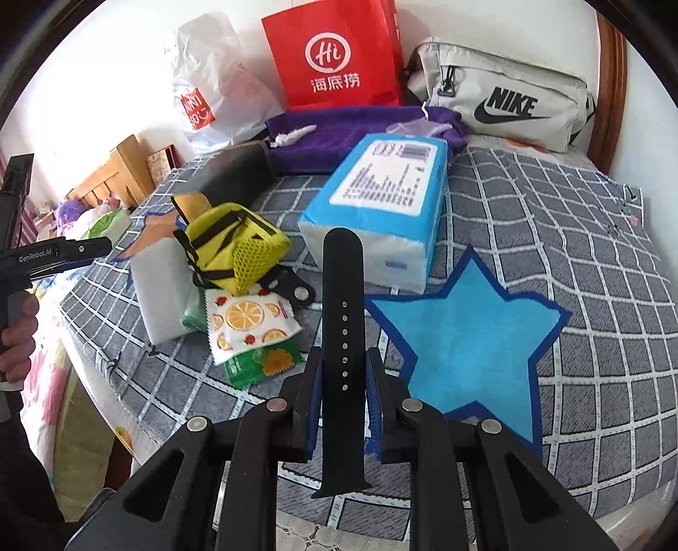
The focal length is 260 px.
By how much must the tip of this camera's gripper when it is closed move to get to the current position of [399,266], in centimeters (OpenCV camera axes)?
(3.6, -5.1, 4.3)

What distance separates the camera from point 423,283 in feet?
0.582

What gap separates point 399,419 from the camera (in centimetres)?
7.2

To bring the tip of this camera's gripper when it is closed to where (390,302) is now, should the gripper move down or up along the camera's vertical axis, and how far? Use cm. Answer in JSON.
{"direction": "up", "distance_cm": 2.7}

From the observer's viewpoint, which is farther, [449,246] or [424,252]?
[449,246]

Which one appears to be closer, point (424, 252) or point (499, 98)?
point (424, 252)

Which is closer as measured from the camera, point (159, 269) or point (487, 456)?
point (487, 456)

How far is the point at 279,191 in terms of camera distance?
0.309 metres

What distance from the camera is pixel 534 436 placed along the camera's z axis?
107 millimetres

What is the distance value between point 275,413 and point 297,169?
12.48 inches

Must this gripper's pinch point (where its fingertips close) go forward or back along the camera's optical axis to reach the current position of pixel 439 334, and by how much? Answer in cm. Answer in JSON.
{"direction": "forward", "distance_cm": 3.4}

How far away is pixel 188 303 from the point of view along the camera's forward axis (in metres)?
0.173

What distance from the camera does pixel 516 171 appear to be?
0.270m

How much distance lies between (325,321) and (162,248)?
14.9cm

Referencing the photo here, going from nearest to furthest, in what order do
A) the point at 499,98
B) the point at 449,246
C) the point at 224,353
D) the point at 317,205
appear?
the point at 224,353 → the point at 317,205 → the point at 449,246 → the point at 499,98

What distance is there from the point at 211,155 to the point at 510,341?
619 mm

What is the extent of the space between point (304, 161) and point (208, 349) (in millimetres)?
249

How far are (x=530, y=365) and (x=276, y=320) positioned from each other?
6.76 inches

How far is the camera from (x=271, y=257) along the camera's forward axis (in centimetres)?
18.9

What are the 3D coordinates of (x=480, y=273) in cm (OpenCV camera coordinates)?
(10.7, -1.2, 18.7)

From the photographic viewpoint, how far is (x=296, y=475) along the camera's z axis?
12.2 centimetres

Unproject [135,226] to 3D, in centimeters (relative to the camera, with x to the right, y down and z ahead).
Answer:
(-38.9, -11.5, 35.9)

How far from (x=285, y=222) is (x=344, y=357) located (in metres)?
0.197

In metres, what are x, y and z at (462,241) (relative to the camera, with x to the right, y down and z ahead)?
(0.103, -0.041, 0.210)

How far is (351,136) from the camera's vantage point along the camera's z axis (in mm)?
375

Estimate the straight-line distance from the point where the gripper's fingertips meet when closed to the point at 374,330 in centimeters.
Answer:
4.8

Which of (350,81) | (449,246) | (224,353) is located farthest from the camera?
(350,81)
